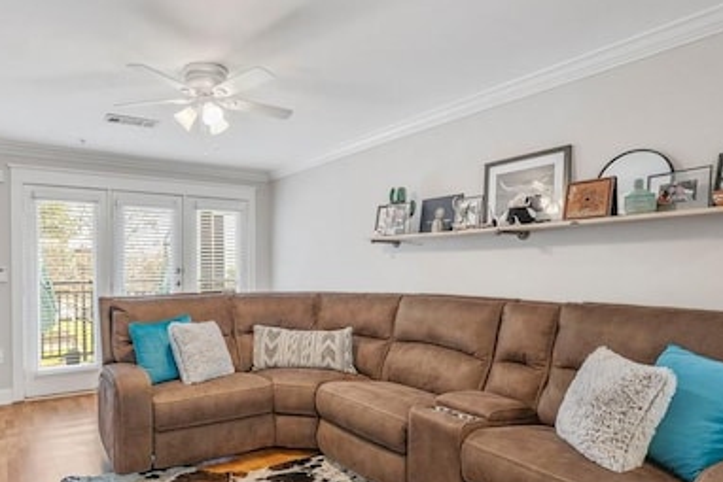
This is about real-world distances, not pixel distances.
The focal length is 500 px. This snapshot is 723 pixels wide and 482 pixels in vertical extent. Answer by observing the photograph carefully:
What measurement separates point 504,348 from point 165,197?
378cm

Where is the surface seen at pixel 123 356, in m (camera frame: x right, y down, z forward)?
(-1.59, 0.77, 3.09)

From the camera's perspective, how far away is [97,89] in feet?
10.1

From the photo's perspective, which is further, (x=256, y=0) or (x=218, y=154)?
(x=218, y=154)

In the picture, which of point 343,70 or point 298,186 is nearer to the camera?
point 343,70

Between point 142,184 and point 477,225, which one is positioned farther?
point 142,184

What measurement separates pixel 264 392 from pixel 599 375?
1877 mm

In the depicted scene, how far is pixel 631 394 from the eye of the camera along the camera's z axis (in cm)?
203

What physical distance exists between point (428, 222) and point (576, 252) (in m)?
1.12

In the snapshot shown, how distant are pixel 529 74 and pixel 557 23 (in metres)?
0.65

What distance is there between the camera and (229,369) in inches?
129

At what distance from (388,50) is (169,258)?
11.2 feet

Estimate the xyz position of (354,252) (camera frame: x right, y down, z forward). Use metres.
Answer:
(-0.10, 0.12, 4.73)

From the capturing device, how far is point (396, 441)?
2.56m

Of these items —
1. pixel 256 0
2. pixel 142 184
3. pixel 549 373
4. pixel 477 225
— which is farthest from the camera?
pixel 142 184

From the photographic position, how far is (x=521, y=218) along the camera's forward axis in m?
3.23

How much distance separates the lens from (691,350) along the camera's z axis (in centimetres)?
227

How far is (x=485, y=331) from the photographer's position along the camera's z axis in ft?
9.95

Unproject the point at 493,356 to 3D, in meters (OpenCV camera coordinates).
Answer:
(0.72, 0.67, 2.97)

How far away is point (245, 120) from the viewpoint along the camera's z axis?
3.88 meters

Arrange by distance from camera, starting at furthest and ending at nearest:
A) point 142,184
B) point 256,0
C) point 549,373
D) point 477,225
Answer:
point 142,184, point 477,225, point 549,373, point 256,0

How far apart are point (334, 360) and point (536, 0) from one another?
2.43m

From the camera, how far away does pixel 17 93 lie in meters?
3.04
